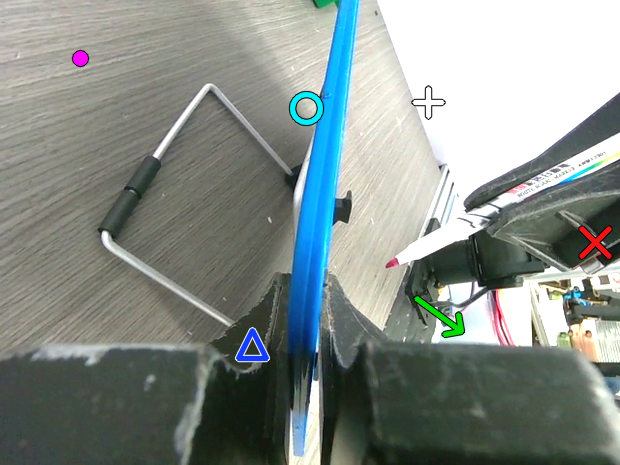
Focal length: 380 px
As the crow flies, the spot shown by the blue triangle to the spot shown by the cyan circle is 13.6 in.
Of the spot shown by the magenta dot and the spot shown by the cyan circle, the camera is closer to the spot shown by the magenta dot.
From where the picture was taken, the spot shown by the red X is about 7.8 in away.
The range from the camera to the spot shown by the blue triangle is 3.1 in.
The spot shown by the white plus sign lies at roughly 28.5 in from the camera.
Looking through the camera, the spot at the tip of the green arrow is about 26.1 in away.
